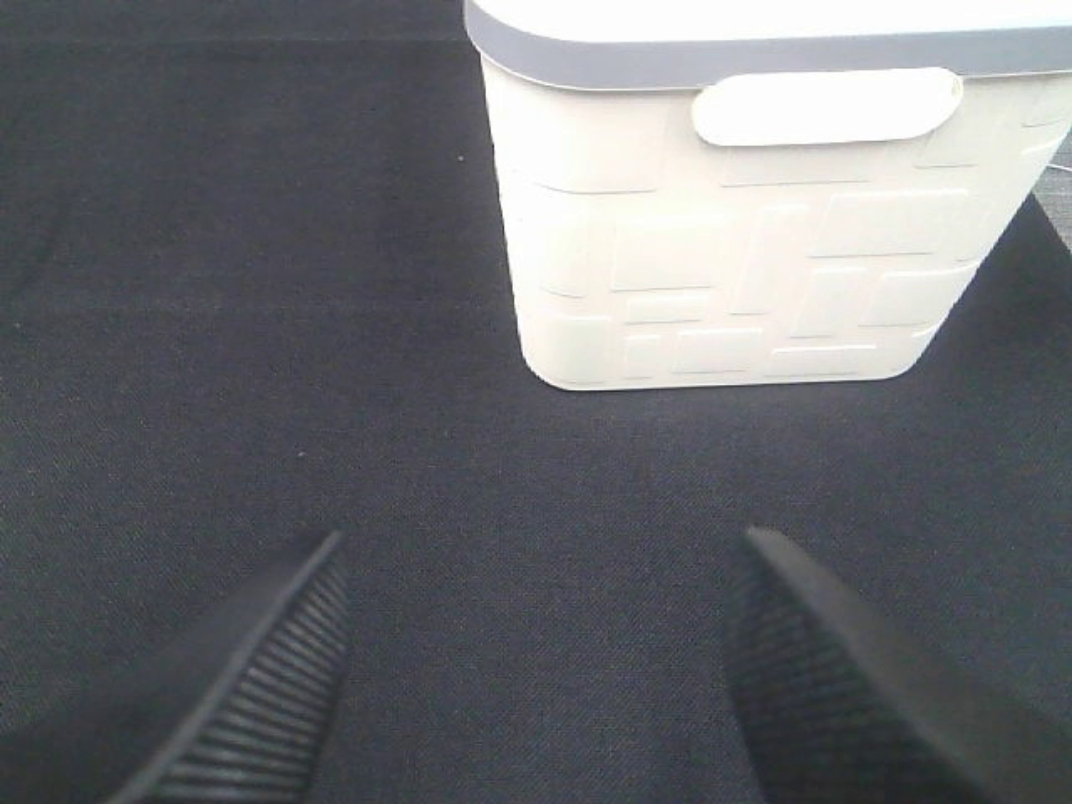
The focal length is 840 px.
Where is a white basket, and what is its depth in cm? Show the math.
Location: (754, 216)
Opposite edges: (499, 195), (1027, 195)
Apparent span = 1027 - 499 = 528 px
Actual span ≈ 21.2 cm
Depth = focal length × actual span / apparent span = 840 × 21.2 / 528 = 33.7 cm
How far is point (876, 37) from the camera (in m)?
0.27
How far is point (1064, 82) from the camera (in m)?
0.29
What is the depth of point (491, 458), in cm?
42.6
